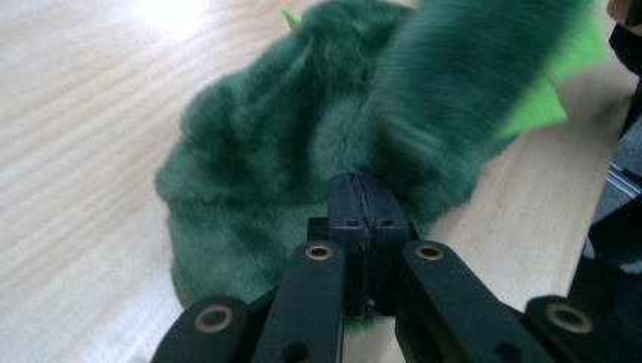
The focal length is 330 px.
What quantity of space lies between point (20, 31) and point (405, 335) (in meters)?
0.240

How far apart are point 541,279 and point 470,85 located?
0.135 metres

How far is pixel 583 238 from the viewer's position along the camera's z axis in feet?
0.612

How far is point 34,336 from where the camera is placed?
0.394ft

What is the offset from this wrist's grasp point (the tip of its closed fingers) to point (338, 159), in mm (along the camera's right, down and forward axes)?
(-4, -15, 0)

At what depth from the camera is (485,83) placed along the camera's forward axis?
0.286 ft

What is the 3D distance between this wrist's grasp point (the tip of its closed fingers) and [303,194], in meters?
0.016

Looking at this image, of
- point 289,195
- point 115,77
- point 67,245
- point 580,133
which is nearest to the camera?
point 289,195

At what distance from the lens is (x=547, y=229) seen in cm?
18.5

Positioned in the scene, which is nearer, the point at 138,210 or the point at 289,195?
the point at 289,195

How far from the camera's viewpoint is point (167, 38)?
0.195 m

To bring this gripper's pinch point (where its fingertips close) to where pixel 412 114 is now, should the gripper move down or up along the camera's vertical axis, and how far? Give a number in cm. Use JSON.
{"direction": "up", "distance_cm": 2.6}

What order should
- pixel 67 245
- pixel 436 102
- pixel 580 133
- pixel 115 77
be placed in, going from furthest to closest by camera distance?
pixel 580 133
pixel 115 77
pixel 67 245
pixel 436 102

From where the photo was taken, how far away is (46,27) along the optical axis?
182mm

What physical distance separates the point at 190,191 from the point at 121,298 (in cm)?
5.8

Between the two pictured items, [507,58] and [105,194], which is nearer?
[507,58]

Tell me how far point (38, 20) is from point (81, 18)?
2.0cm

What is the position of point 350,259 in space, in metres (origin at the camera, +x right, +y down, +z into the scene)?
(0.007, 0.019, 0.080)

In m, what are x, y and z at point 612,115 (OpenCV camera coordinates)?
(0.214, -0.049, 0.239)

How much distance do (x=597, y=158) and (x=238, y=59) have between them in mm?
242

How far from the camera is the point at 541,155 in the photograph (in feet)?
0.690

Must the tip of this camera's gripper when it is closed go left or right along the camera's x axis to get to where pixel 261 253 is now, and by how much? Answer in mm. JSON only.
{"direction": "left", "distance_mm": 27}

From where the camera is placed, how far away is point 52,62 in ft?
0.567

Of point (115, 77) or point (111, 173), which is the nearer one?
point (111, 173)

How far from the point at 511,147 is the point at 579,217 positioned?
2.18 inches

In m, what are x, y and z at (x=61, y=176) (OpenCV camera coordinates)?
(-0.117, -0.003, 0.147)

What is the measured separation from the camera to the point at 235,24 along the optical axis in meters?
0.211
